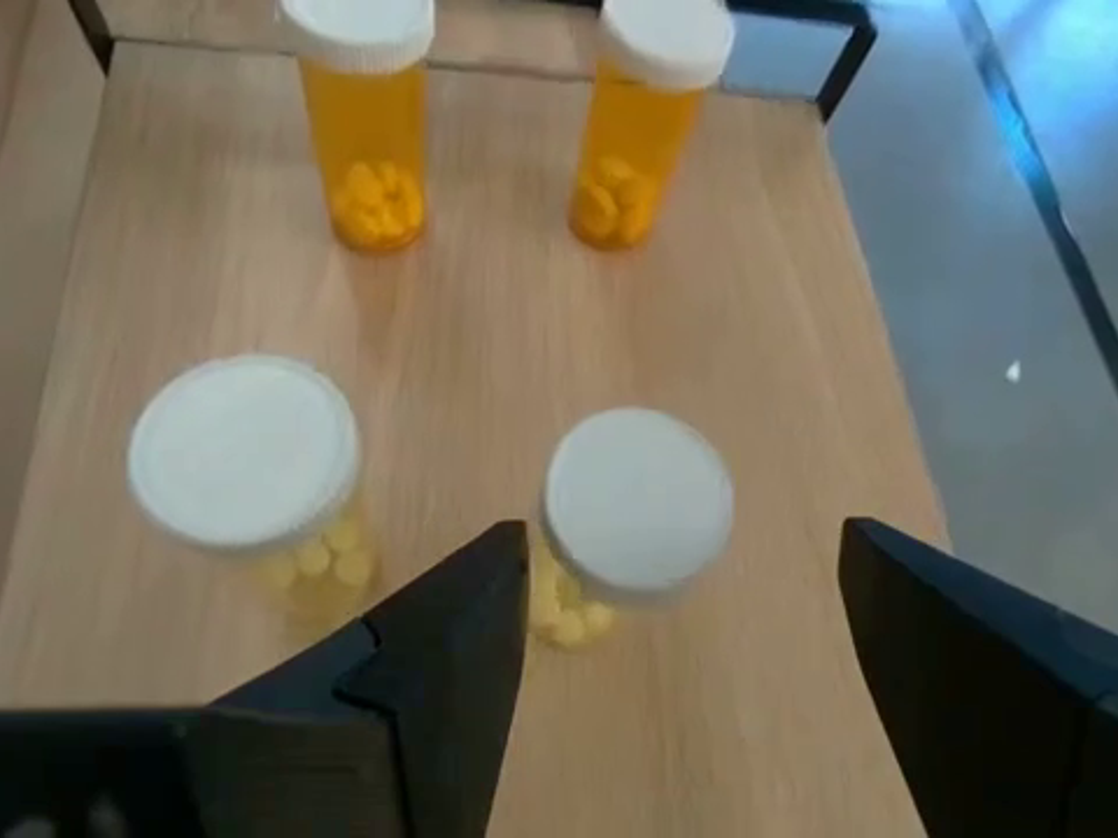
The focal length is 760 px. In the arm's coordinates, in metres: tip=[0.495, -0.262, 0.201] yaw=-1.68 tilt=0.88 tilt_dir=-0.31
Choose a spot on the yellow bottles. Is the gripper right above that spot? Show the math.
Yellow bottles: pixel (639, 524)
Where the gripper would land: (698, 548)
Offset right in the picture ≈ -0.011 m
Offset up in the picture ≈ -0.001 m
Picture right, in the arm's axes = (cos(yaw), sin(yaw)) = (cos(-1.68), sin(-1.68)) = (-0.109, -0.994)
Picture up, in the arm's axes = (-sin(yaw), cos(yaw)) = (0.994, -0.109)
Move = offset right · picture right + offset up · picture up = -0.011 · (-0.109, -0.994) + (-0.001) · (0.994, -0.109) = (0.000, 0.011) m
Goal = tip + move = (0.495, -0.262) + (0.000, 0.011) = (0.495, -0.251) m
Distance to move = √(0.000² + 0.011²) = 0.011 m
Lined up (within 0.02 m)? 0.011 < 0.02, so yes
